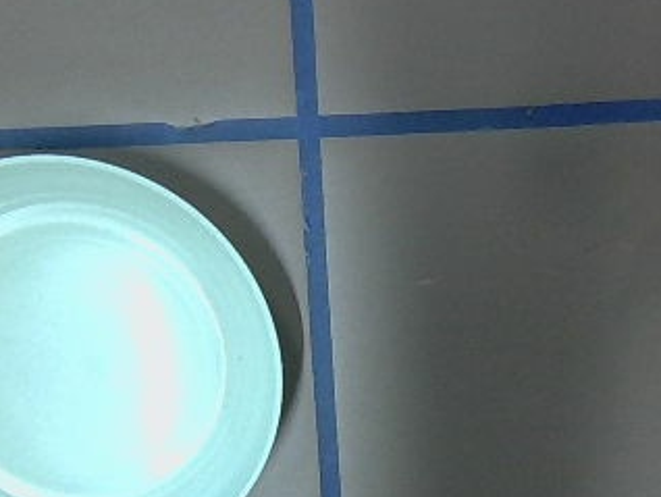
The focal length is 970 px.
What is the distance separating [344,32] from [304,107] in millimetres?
37

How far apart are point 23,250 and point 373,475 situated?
19.6 cm

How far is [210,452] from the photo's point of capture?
469 millimetres

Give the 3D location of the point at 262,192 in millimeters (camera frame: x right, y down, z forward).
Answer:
(-31, -25, 455)

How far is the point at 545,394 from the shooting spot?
463 millimetres

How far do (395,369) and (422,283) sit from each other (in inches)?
1.73

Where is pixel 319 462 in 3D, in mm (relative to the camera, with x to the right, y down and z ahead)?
(-6, 106, 476)

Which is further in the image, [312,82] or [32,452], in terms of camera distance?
[32,452]

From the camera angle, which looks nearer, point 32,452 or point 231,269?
point 231,269

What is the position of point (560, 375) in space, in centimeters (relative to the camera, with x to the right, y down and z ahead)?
(11.1, 6.1, 46.1)

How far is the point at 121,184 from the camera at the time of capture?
443mm

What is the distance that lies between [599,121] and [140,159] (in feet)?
0.69

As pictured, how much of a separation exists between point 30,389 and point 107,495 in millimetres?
63

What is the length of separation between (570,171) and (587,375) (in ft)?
0.32

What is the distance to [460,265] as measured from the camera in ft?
1.49

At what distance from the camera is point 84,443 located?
1.561 ft

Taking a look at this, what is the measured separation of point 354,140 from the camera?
449mm

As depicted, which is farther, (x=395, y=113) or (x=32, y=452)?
(x=32, y=452)

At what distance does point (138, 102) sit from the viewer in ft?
1.49

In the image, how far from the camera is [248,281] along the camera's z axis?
444 mm

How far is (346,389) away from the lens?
469 mm
